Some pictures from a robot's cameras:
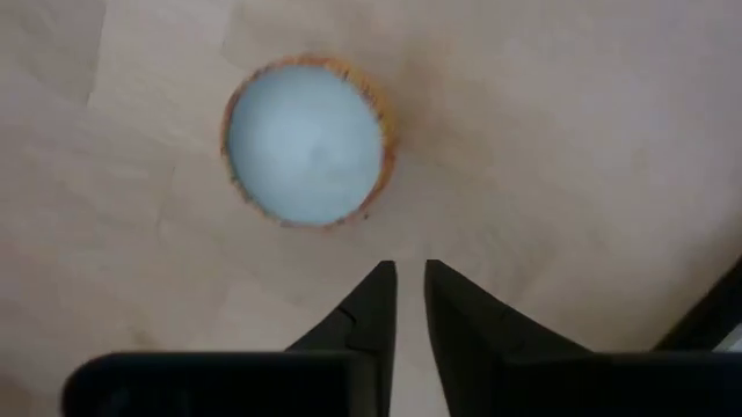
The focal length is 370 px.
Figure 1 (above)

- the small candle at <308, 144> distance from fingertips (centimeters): 5.8
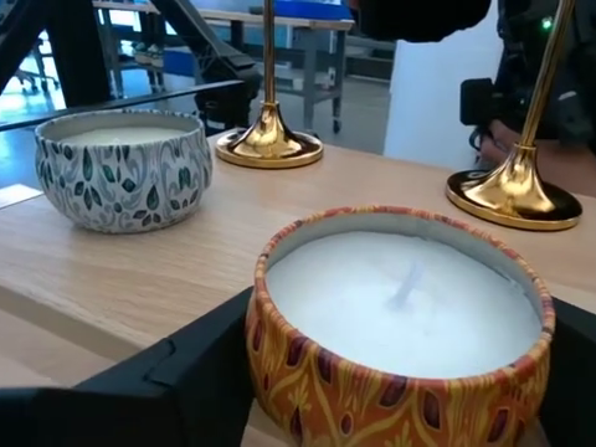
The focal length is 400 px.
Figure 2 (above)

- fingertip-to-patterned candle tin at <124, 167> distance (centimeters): 9.5
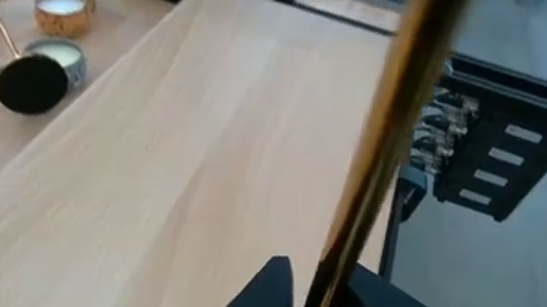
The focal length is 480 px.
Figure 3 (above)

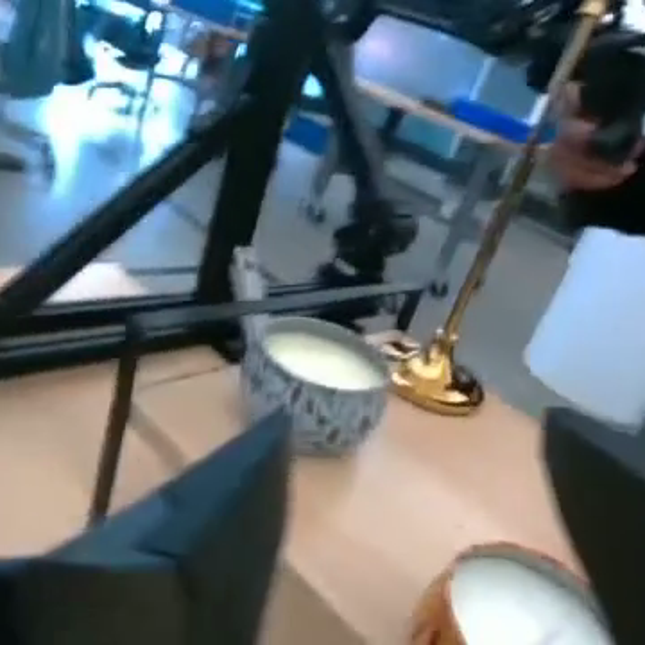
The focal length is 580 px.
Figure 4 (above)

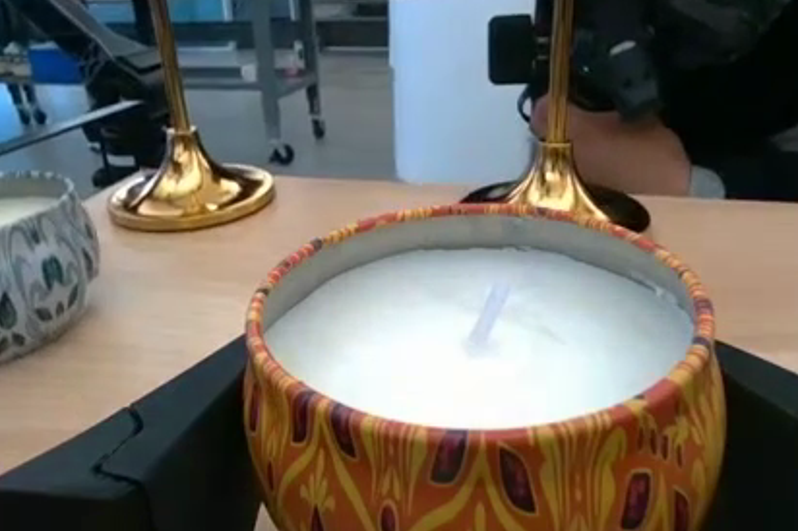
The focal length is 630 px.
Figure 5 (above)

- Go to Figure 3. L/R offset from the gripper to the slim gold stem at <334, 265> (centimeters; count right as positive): 0.3
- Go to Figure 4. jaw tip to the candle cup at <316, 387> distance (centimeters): 11.1
